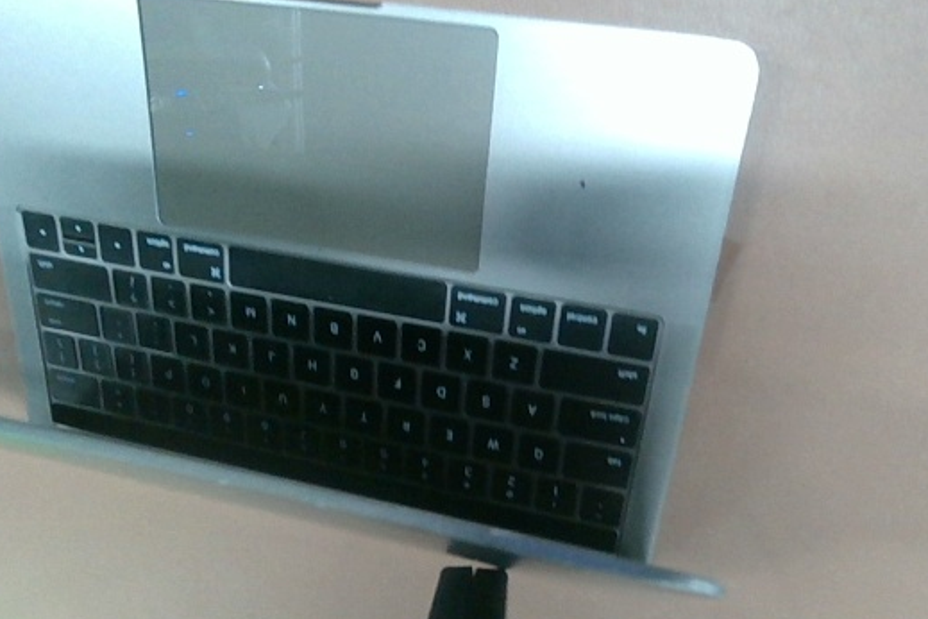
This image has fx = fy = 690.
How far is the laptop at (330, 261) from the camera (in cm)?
28.1
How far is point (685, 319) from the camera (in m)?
0.25
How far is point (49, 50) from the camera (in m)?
0.26
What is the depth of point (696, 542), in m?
0.29
